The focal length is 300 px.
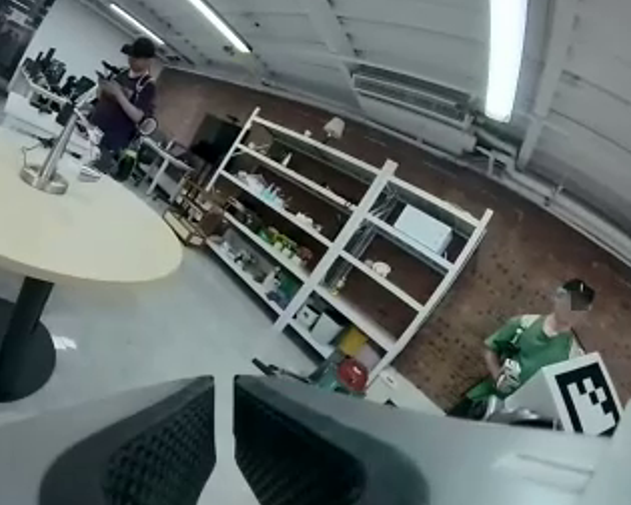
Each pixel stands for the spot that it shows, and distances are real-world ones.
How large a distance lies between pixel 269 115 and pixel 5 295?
4.486m

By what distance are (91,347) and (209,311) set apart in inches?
49.99

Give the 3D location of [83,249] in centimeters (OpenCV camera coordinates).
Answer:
(-50.1, 0.1, 53.1)

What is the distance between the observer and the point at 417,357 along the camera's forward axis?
323.3 cm

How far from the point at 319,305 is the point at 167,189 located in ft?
12.041

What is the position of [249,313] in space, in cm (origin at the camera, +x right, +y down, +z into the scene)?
(-64.2, 62.3, 296.9)

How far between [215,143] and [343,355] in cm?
372.3

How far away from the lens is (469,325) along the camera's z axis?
310.6cm

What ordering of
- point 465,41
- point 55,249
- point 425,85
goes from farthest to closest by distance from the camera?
point 425,85, point 465,41, point 55,249

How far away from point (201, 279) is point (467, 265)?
2.757 metres

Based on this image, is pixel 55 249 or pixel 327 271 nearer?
pixel 55 249

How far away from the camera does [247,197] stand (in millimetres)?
4263

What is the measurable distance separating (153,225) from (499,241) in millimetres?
3296

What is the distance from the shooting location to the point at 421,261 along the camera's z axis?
3.391m

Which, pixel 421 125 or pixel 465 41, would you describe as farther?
pixel 421 125

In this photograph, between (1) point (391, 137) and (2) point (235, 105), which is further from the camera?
(2) point (235, 105)

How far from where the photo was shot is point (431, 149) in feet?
11.263

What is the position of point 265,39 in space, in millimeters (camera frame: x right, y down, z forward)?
(-549, -3030, 3692)

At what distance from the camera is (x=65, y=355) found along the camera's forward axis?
0.995 meters

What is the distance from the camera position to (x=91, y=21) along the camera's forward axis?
11.982 ft

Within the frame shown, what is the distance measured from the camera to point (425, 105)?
286.4cm

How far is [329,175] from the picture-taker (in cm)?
391.9

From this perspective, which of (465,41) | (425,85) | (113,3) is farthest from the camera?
(113,3)
